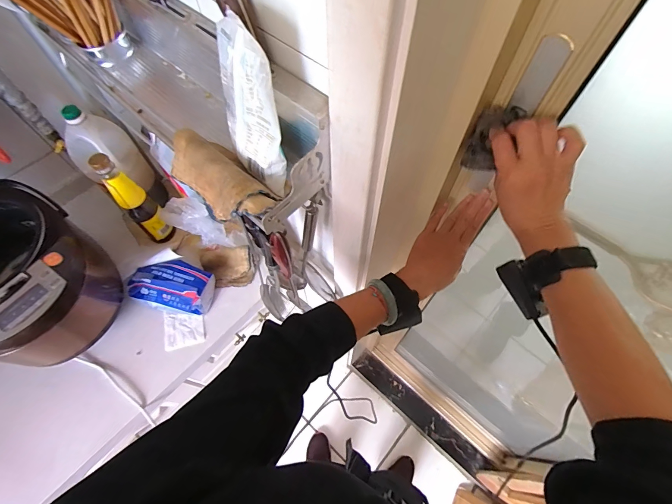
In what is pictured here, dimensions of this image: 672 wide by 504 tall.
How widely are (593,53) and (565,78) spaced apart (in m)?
0.029

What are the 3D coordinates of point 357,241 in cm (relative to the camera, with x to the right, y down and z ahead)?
(3.0, -1.5, 47.6)

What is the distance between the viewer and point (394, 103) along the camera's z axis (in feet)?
0.904

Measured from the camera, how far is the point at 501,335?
4.591 feet

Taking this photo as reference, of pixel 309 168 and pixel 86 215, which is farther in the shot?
pixel 86 215

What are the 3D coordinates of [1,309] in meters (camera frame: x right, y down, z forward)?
(-0.517, 0.088, 0.517)

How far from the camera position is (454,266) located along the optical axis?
1.595ft

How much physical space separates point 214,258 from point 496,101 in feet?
2.100

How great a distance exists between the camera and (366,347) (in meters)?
1.402

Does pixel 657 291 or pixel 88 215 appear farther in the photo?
pixel 88 215

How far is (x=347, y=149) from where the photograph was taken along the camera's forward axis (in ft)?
1.115

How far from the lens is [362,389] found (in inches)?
54.96

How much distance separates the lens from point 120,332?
2.335ft

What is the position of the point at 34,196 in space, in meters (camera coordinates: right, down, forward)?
(-0.603, -0.112, 0.671)

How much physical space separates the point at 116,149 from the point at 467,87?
70.4 centimetres

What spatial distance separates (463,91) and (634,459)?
1.076 ft

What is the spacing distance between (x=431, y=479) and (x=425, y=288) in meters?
1.123

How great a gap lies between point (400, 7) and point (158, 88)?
1.319 ft

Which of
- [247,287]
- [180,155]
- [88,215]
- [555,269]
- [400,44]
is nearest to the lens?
[400,44]

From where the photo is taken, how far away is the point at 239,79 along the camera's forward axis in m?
0.311

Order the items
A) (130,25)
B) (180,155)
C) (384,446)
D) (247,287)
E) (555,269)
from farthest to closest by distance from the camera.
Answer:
(384,446), (247,287), (130,25), (180,155), (555,269)

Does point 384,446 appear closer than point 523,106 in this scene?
No

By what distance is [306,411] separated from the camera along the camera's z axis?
1.278m
